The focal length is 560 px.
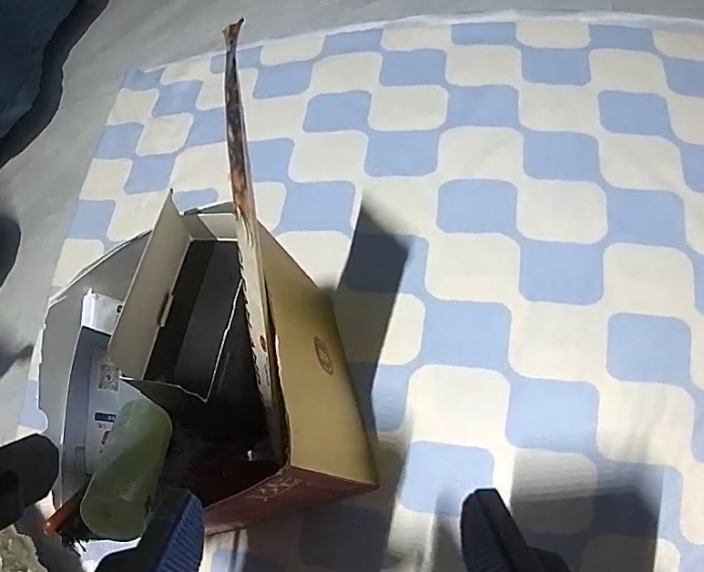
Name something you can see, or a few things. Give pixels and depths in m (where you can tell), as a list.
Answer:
- box (321, 371)
- bottle (129, 471)
- carton (243, 161)
- blue-and-cream mat (617, 261): 0.393 m

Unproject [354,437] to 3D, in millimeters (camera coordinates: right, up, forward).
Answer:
(2, -104, 378)

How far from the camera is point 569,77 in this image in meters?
0.464

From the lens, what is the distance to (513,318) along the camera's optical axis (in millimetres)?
408

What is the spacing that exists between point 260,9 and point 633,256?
0.558 metres

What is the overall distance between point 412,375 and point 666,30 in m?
0.414

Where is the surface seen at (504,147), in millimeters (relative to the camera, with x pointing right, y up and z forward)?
(129, 121, 462)

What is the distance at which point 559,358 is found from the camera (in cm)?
38.6

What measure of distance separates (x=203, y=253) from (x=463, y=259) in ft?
0.687

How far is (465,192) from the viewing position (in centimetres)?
45.9

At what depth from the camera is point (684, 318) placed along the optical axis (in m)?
0.358

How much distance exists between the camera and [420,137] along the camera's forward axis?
0.495 metres

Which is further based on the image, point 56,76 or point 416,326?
point 56,76

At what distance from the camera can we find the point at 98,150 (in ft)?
2.103

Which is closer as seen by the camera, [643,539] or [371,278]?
[643,539]

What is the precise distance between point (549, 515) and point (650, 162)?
0.940 ft

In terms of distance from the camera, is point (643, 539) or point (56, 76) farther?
point (56, 76)

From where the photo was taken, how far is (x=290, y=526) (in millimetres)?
414
